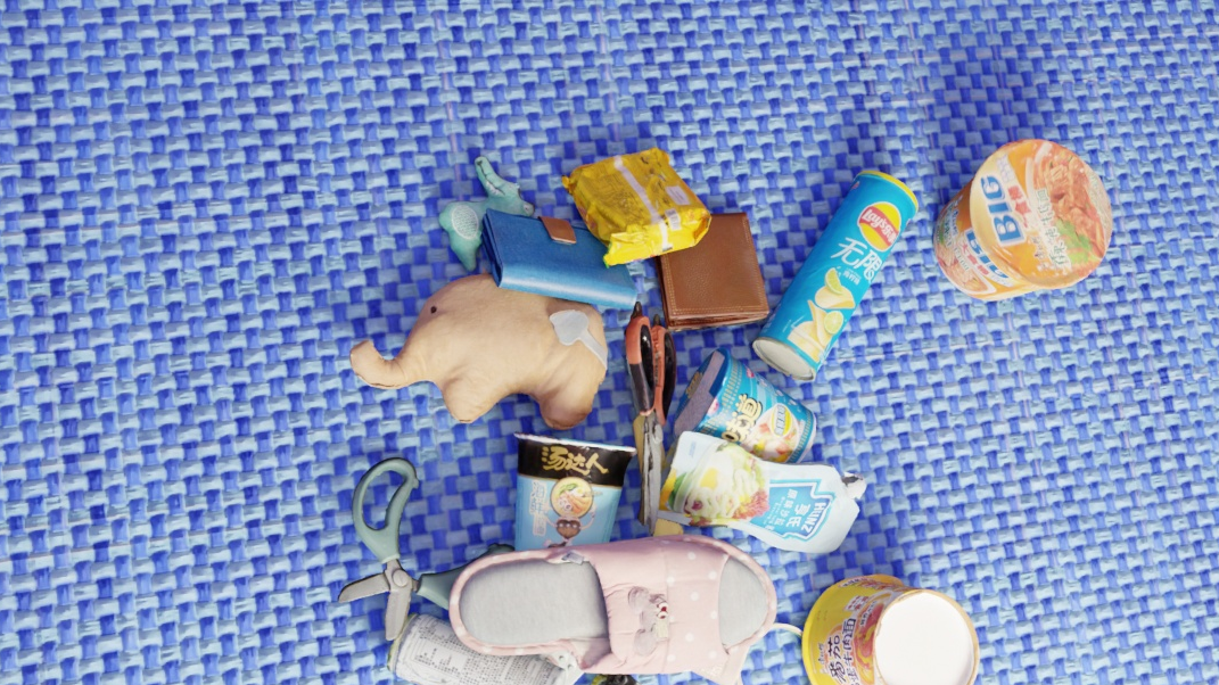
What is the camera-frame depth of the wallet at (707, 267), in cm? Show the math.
Edges: (713, 214), (729, 325)
Real span across the view ≈ 10.9 cm
Span in pixels = sqrt((729 - 713)^2 + (325 - 214)^2) = 112 px
Focal length ≈ 1040 px
Depth = focal length * real span / span in pixels = 1040 * 10.9 / 112 = 101.2 cm
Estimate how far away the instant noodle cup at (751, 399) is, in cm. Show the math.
Edges: (685, 391), (815, 421)
Real span across the view ≈ 12.5 cm
Span in pixels = sqrt((815 - 685)^2 + (421 - 391)^2) = 133 px
Depth = focal length * real span / span in pixels = 1040 * 12.5 / 133 = 97.7 cm
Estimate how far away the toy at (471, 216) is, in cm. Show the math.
Edges: (450, 247), (518, 185)
Real span across the view ≈ 8.7 cm
Span in pixels = sqrt((518 - 450)^2 + (247 - 185)^2) = 92 px
Depth = focal length * real span / span in pixels = 1040 * 8.7 / 92 = 98.3 cm
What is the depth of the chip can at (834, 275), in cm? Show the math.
Edges: (897, 178), (779, 371)
Real span across the view ≈ 22.3 cm
Span in pixels = sqrt((897 - 779)^2 + (371 - 178)^2) = 226 px
Depth = focal length * real span / span in pixels = 1040 * 22.3 / 226 = 102.6 cm
